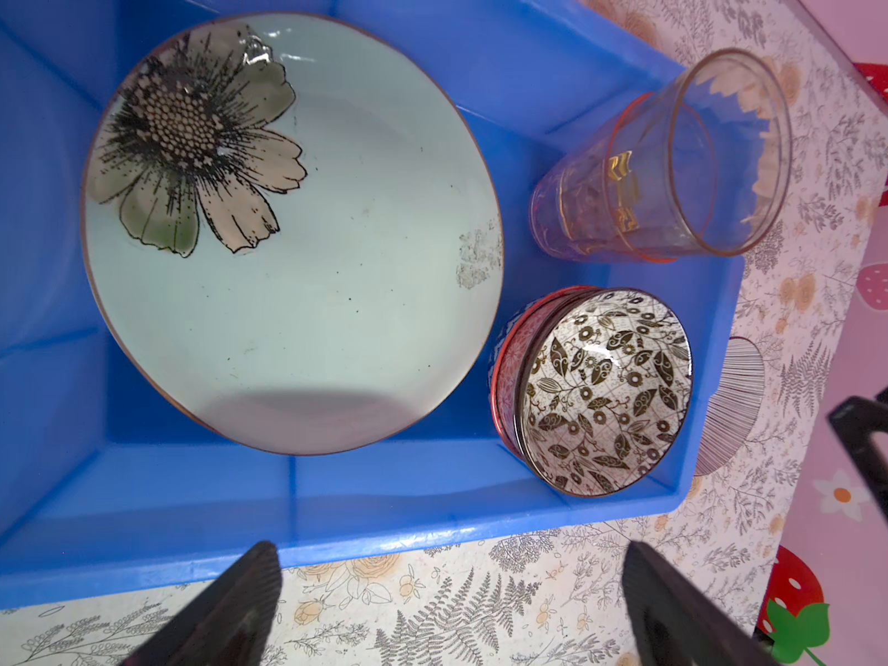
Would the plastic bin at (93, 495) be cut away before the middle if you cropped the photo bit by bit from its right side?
no
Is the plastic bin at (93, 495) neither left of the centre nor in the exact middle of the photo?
no
